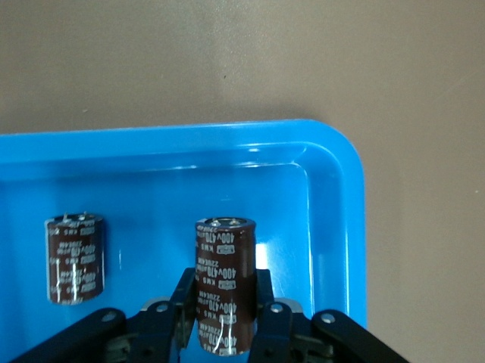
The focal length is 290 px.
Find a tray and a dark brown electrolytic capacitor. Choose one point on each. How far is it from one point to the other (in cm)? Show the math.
Tray: pixel (289, 175), depth ≈ 19.4 cm
Dark brown electrolytic capacitor: pixel (224, 242), depth ≈ 12.9 cm
Difference across the image ≈ 4.9 cm
Depth difference = 19.4 − 12.9 = 6.5 cm
Straight-line distance = √(difference across the image² + depth difference²) = √(4.9² + 6.5²) = 8.1 cm
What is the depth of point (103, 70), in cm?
18.0
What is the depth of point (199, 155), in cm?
16.5
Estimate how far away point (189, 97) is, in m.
0.19
